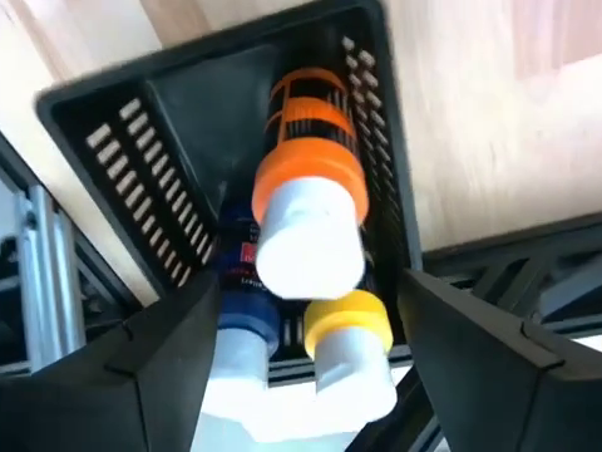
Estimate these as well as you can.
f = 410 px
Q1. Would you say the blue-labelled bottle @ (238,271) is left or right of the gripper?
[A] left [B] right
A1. [A] left

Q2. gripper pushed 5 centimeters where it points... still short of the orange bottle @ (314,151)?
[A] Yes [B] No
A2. [B] No

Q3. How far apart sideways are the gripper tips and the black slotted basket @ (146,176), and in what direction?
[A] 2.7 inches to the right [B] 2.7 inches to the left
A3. [B] 2.7 inches to the left

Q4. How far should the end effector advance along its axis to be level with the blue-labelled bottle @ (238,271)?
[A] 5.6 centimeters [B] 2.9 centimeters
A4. [A] 5.6 centimeters

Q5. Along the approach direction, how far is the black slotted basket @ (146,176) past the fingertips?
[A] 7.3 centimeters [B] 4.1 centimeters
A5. [A] 7.3 centimeters

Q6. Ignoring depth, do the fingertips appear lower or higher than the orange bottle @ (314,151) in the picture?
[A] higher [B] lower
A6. [B] lower

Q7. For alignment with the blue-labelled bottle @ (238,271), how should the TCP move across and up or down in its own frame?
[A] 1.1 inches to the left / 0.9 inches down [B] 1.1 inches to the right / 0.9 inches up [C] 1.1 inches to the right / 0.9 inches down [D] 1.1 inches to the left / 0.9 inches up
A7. [A] 1.1 inches to the left / 0.9 inches down

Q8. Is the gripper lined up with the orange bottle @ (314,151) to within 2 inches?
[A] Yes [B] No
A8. [A] Yes

